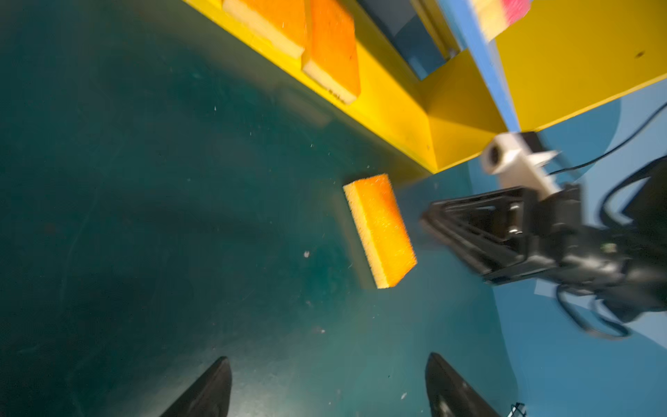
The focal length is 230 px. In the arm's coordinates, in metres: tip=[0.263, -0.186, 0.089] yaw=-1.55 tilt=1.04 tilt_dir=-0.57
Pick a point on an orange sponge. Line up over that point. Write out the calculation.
Orange sponge: pixel (380, 231)
Spot straight below the gripper: (240, 346)
Error right in the image: about 0.131 m
Error up in the image: about 0.094 m
Image right, in the arm's axes = (cos(yaw), sin(yaw)) = (cos(-1.55), sin(-1.55)) = (0.021, -1.000)
Image up, in the arm's axes = (-sin(yaw), cos(yaw)) = (1.000, 0.021)
Move = error right * image right + error up * image up = 0.131 * (0.021, -1.000) + 0.094 * (1.000, 0.021) = (0.097, -0.129) m
New position = tip + move = (0.263, -0.186) + (0.097, -0.129) = (0.360, -0.315) m
Length of the move = sqrt(0.097^2 + (-0.129)^2) = 0.161 m
Lined up before moving (within 0.02 m)? 0.161 >= 0.02, so no
